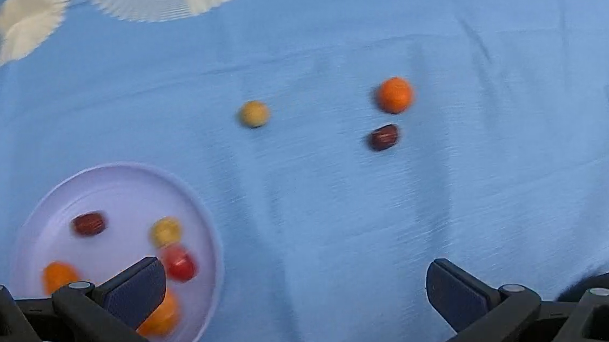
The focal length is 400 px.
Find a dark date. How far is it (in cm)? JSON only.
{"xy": [384, 137], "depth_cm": 38.3}
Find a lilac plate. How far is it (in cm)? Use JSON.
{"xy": [41, 231], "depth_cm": 31.8}
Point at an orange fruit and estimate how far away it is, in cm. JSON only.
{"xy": [395, 94], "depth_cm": 40.2}
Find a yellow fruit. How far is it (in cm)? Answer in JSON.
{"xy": [253, 115], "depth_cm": 39.6}
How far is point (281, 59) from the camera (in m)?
0.450
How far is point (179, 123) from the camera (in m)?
0.405
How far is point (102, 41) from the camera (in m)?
0.464
